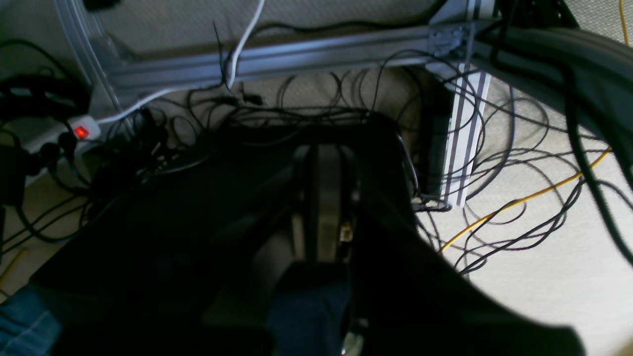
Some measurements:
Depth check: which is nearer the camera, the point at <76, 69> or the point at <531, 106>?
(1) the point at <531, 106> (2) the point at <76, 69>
1
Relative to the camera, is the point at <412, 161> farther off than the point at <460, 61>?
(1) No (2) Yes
2
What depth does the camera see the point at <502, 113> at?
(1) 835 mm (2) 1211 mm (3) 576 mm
3
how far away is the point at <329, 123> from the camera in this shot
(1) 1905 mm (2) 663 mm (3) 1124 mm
2
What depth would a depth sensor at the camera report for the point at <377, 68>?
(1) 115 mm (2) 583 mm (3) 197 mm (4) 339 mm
2
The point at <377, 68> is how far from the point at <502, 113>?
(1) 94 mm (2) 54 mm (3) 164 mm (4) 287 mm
4
